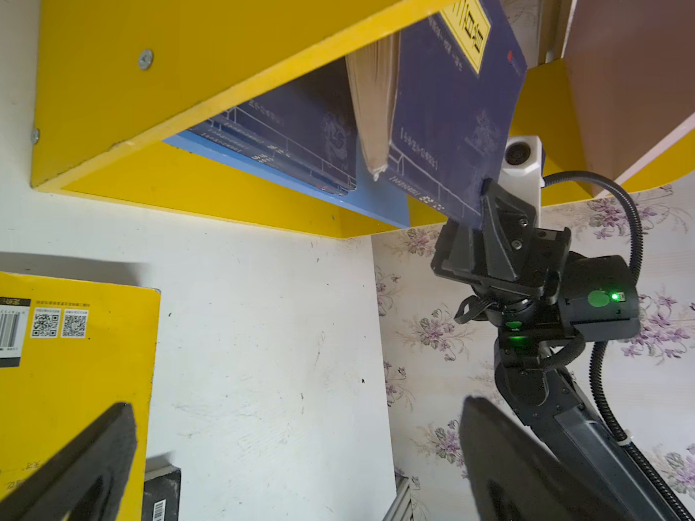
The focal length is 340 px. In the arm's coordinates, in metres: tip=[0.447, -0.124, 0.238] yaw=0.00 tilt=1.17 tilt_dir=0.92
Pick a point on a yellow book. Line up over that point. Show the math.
Yellow book: pixel (0, 398)
Going straight down, the gripper lands at: (9, 389)
Gap right in the picture ≈ -0.004 m
Gap up in the picture ≈ -0.005 m
Picture right, in the arm's axes = (cos(yaw), sin(yaw)) = (cos(0.00), sin(0.00)) = (1.000, 0.000)
Picture up, in the arm's axes = (-sin(yaw), cos(yaw)) = (0.000, 1.000)
Move = gap right * picture right + gap up * picture up = -0.004 * (1.000, 0.000) + (-0.005) * (0.000, 1.000) = (-0.004, -0.005) m
Target = tip + move = (0.447, -0.124) + (-0.004, -0.005) = (0.443, -0.129) m
Distance to move = sqrt((-0.004)^2 + (-0.005)^2) = 0.006 m
Lined up before the move (within 0.02 m)? 0.006 < 0.02, so yes
